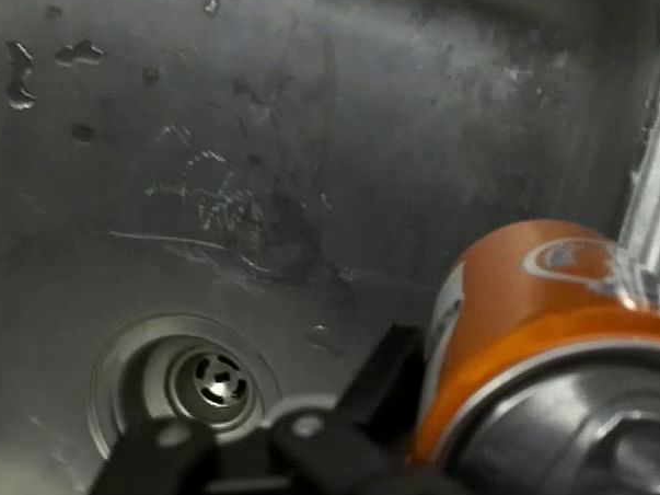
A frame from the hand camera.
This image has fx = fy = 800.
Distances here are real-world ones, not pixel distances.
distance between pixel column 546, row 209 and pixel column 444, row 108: 6.9 cm
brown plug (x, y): Not visible
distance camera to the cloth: Not in the image
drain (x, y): column 213, row 380
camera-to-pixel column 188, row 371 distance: 47.8 cm
